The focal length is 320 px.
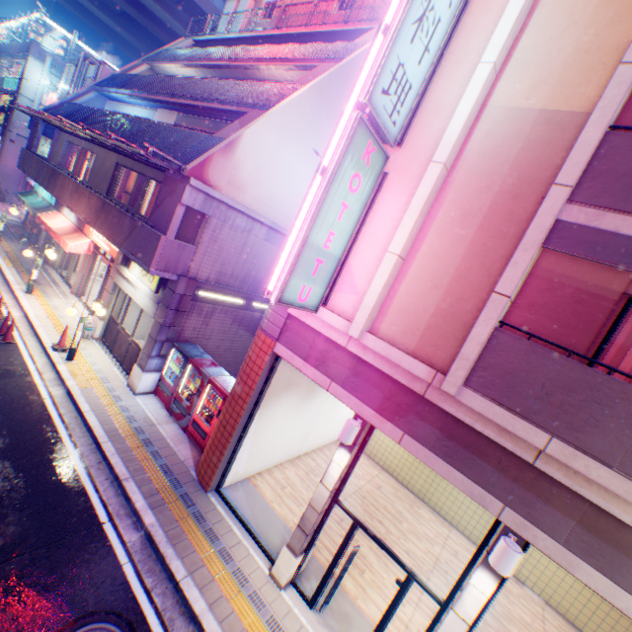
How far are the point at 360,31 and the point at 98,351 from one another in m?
17.4

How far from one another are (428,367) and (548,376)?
1.68 m

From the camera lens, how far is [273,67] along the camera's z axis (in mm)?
13734

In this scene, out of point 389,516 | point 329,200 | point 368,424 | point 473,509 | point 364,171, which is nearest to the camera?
point 329,200

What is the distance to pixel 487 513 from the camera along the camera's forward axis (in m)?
11.2

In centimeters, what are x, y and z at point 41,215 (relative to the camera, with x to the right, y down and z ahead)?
(-1444, -528, 1666)

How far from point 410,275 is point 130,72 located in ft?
78.9

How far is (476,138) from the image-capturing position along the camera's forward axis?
5641 mm

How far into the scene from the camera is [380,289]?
5.96 m

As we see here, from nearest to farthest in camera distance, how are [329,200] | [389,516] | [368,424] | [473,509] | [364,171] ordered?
[329,200] → [364,171] → [368,424] → [389,516] → [473,509]

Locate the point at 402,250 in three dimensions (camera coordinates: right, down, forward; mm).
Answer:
(1606, -1221, 5875)

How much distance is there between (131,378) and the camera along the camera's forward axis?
11.0 m

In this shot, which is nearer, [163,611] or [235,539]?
[163,611]

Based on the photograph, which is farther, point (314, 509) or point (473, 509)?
point (473, 509)

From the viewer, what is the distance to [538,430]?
4547mm

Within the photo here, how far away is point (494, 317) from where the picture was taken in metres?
4.88

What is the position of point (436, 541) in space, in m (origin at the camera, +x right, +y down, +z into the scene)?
(4.02, 7.50, 10.50)

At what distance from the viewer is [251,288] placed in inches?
503

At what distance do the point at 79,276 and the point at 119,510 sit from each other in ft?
42.7

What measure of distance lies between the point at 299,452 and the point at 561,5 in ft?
42.3

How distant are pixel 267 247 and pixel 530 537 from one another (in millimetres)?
11035

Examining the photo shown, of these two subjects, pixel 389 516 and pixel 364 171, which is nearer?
pixel 364 171

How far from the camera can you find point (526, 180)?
5.14 meters
